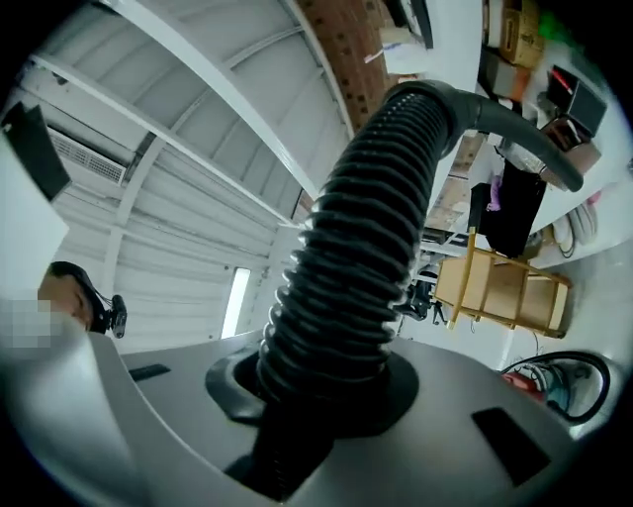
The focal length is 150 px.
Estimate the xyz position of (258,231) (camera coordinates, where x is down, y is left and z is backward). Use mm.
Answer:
(-310, 852, -2238)

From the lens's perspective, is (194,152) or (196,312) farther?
(196,312)

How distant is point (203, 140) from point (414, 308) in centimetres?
285.1

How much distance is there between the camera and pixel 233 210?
5.862 feet

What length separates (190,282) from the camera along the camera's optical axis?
4.704 feet

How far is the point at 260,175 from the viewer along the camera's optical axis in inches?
33.44

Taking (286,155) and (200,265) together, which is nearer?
(286,155)

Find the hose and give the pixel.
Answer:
(366,248)

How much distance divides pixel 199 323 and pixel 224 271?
77.3cm

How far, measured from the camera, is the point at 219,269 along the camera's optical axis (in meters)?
1.75

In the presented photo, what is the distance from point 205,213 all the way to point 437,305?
11.223 feet

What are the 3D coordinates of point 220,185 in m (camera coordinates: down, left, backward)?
(-0.777, 1.108, -1.530)

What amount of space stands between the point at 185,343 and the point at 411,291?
10.449 feet

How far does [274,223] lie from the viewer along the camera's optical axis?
2.51 m

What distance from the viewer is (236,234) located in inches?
75.14

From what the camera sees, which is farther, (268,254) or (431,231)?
(268,254)

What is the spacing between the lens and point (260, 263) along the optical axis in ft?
7.91

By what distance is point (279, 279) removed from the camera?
114.22 inches
